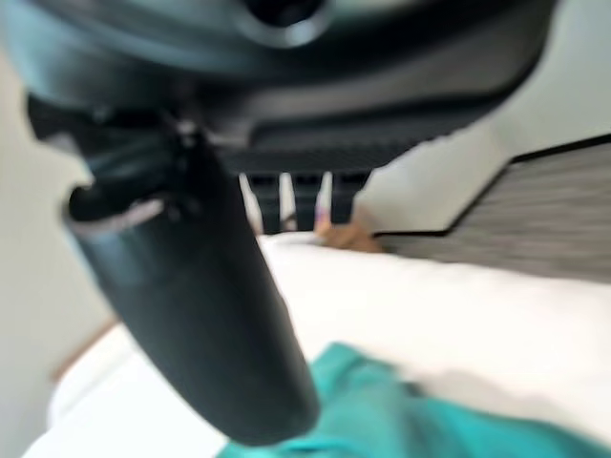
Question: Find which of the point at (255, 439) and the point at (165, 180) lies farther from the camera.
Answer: point at (255, 439)

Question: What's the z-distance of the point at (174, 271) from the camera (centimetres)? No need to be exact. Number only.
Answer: 5

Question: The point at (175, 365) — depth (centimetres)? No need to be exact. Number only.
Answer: 6

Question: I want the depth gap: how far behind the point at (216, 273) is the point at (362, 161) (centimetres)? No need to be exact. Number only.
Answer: 2

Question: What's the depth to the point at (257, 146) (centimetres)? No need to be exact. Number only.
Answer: 6

